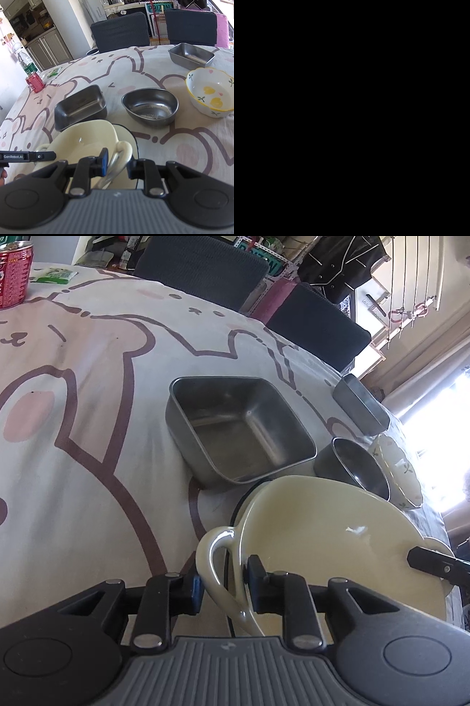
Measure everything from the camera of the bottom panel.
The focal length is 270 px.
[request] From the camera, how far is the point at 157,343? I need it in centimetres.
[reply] About 30.5 centimetres
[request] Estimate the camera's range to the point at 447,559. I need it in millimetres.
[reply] About 156 millimetres
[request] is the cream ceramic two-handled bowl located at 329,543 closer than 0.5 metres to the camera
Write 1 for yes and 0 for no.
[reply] 1
